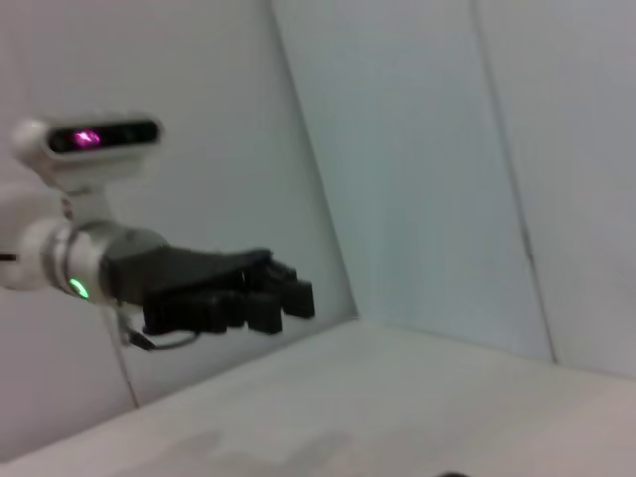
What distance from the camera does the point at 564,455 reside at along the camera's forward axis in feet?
1.678

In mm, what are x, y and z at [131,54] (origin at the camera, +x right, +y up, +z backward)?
(-284, 274, -895)

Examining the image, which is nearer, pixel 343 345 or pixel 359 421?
pixel 359 421

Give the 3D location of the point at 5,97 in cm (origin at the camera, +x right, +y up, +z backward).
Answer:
(-43.3, 19.3, -82.4)

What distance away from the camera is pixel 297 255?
103.4cm

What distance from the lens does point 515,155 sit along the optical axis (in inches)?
25.41

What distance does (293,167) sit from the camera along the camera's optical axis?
1.029 metres

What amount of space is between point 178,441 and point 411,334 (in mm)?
360

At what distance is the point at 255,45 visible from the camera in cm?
98.3

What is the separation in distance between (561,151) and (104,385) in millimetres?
694

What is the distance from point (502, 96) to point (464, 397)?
0.322 meters

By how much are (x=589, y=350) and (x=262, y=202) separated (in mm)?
559

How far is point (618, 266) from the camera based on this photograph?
58.4 cm

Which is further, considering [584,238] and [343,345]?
[343,345]

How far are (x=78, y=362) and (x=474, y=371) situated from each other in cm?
55.6

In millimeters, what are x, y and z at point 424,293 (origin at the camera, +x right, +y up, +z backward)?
(142, -76, -854)

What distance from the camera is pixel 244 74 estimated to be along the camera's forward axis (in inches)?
38.53

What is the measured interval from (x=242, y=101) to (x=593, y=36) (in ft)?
1.913

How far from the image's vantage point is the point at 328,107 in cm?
92.3

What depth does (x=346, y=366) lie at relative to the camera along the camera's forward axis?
80.7 centimetres

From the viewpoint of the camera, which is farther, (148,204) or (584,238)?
(148,204)
